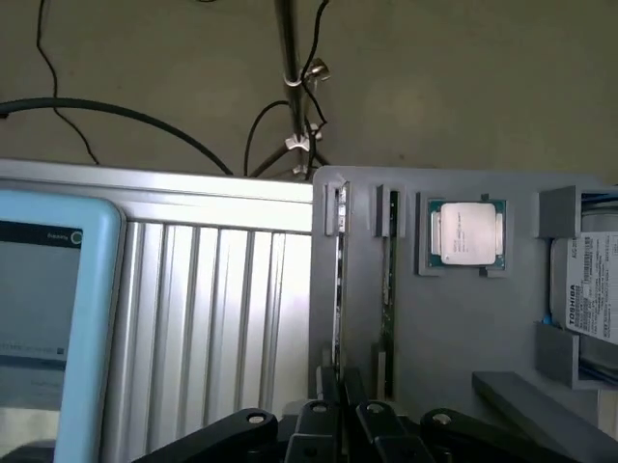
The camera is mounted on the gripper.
The tablet screen at x=39, y=309 sits 243 millimeters from the camera.
Between the grey holder tray at x=463, y=327 and the spot at x=589, y=70, the object deeper in the scene is the spot at x=589, y=70.
Depth-wise, of the spot at x=453, y=28 and the spot at x=376, y=307, the nearer is the spot at x=376, y=307.
The hard drive at x=591, y=288 sits 223 millimeters from the camera.
From the tablet screen at x=39, y=309 to the hard drive at x=591, y=288 it is 343 millimeters.
